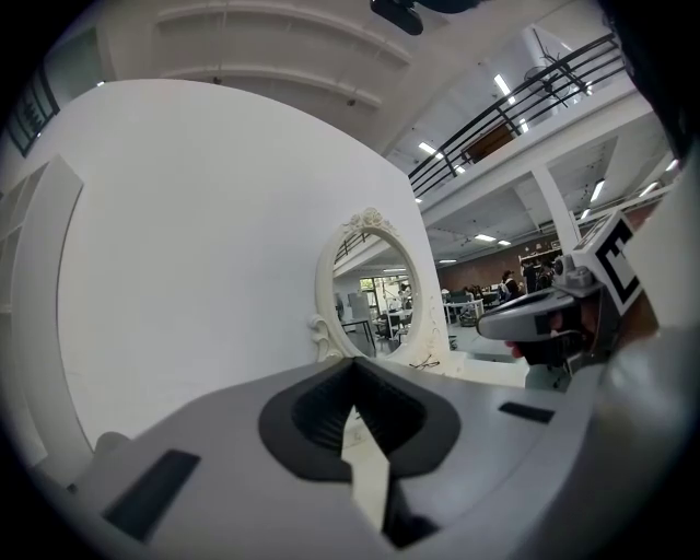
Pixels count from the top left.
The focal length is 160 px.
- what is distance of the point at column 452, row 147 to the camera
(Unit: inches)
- 101.4 in
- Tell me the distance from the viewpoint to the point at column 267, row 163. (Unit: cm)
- 59.3 cm
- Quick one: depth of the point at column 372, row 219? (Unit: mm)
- 703 mm
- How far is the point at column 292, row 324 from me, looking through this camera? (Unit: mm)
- 531 mm
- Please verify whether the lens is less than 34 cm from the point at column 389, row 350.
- no
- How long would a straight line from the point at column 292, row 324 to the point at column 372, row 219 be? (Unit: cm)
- 53.8 cm
